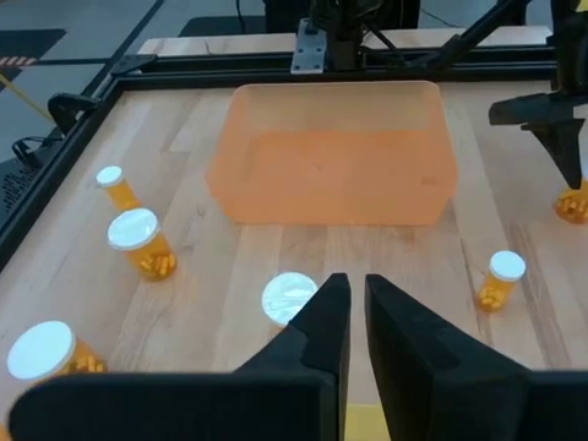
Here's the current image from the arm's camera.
Input: When the round cap located at (289, 289) is pulled away from the white cap located at (42, 349), which side of the round cap located at (289, 289) goes last, left or right?
Output: left
Input: Cutting the photo along a vertical line between the small bottle located at (137, 239) and the round cap located at (289, 289), which half, right or left, would the round cap located at (289, 289) end up in?
Output: right
Input: Shifting the gripper to the camera's right: is that moving closer to the white cap located at (42, 349)?
Output: no
Input: Scanning sideways across the image, starting from which edge, left or right, would the small bottle located at (137, 239) turn up sooner?
Output: left
Input: If detections are sorted by top-left-origin y in ascending order, which comes first, the white cap located at (42, 349) or the small bottle located at (137, 239)?
Output: the small bottle
